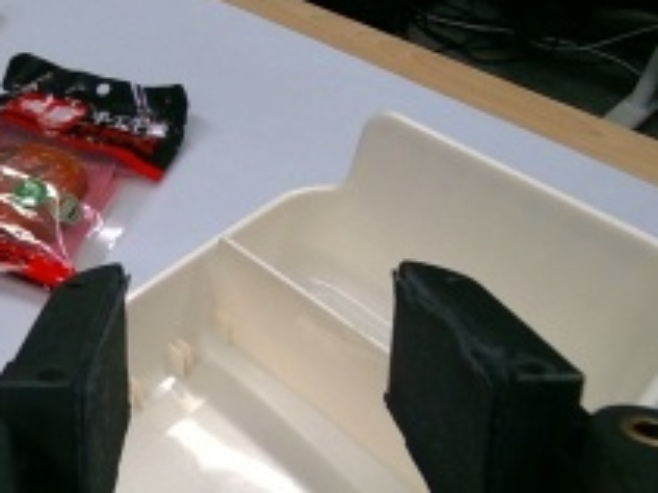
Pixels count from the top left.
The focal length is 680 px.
From the camera, the point at (123, 104) is more distant than the tray at (634, 282) by sixteen centimetres.
The depth at the point at (14, 291) is twenty-nine centimetres.
The camera's distance to the point at (7, 95) comes out to thirty-seven centimetres.
The 3D distance between the point at (400, 29) and the tray at (634, 282) comes to one hundred seventy-seven centimetres.
The distance from the point at (450, 110) to the point at (406, 88) is three centimetres.
The estimated depth of the point at (463, 413) from the camera is eight centimetres.
